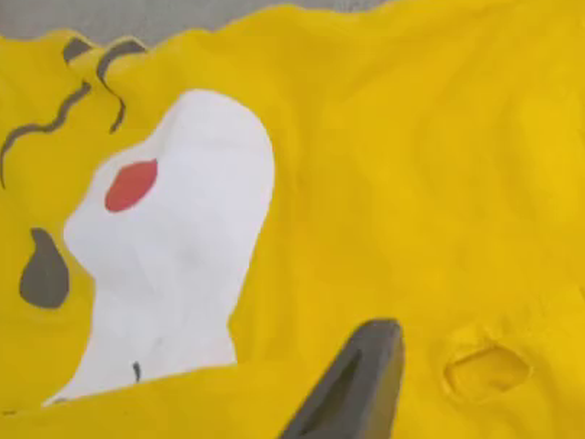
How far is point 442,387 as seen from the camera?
0.618 feet

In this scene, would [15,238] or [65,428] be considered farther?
[15,238]

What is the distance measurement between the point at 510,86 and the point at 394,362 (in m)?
0.15

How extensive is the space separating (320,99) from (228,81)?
0.128 ft

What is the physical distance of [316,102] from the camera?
0.25 m

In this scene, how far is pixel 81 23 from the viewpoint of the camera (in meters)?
0.36

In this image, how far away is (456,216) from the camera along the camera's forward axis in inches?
8.45

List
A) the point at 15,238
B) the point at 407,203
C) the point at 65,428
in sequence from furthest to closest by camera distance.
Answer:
the point at 15,238, the point at 65,428, the point at 407,203

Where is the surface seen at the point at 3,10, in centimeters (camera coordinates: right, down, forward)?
(-13.4, -9.9, 40.6)

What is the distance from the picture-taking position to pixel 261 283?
0.758 ft

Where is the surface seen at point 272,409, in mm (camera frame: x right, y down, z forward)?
(-5, 54, 210)

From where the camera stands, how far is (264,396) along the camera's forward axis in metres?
0.21

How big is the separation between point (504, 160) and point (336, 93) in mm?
65

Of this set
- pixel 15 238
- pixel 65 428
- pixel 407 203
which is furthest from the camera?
pixel 15 238

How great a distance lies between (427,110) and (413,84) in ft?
0.04

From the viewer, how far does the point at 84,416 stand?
0.812 ft

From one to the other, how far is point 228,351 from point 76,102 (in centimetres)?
14.4

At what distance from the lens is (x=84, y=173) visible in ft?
0.99

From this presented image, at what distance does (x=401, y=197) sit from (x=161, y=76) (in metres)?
0.11

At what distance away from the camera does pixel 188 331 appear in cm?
24.0

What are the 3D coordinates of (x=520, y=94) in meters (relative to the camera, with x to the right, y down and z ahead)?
(0.070, -0.040, 0.219)

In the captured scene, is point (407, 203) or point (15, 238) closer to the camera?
point (407, 203)
